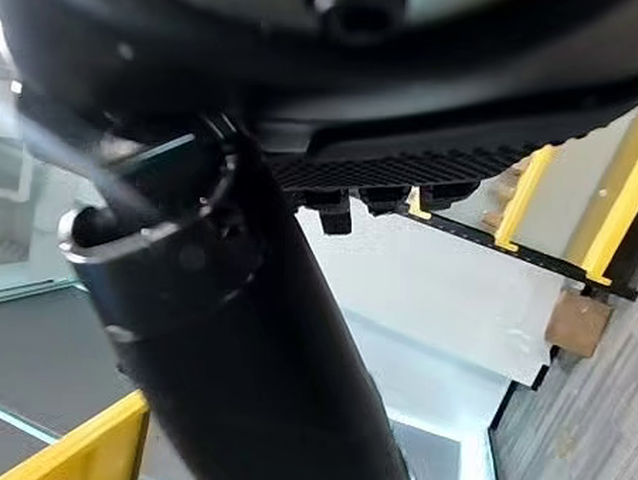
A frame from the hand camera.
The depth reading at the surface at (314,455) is three inches.
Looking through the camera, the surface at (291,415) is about three inches away.
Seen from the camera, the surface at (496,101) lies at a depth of two inches.
